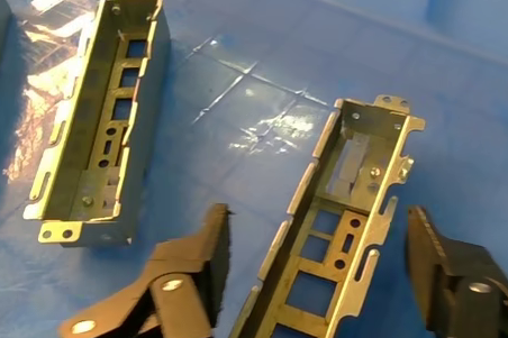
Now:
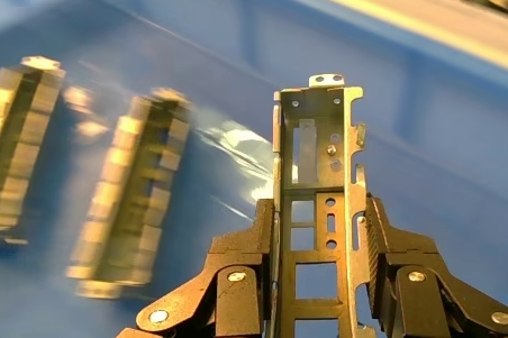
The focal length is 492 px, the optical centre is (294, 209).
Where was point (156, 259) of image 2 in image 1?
[143, 192]
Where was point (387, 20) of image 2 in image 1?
out of view
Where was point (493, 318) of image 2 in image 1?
on the gripper
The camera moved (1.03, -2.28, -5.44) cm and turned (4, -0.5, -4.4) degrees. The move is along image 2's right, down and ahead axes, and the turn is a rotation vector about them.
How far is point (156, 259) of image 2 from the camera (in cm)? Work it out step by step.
Same point in image 1: (143, 192)
Lens distortion: small
Without the rotation = (143, 192) rotated by (-4, 0.5, 4.4) degrees = (148, 215)
Shift in y = 215 − 259 = -44 px
Pixels from centre = 215 − 209 = 6 px
Depth = (focal length × move down − pixels from centre × move ahead) / shift = (492 × (-2.28) − 6 × (-5.44)) / (-44) = (-1121.76 − (-32.64)) / (-44) = -1089.12 / (-44) = 24.8 cm
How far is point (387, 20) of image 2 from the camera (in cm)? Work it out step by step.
Same point in image 1: out of view, so can't triangulate
Depth ≈ 25.5 cm
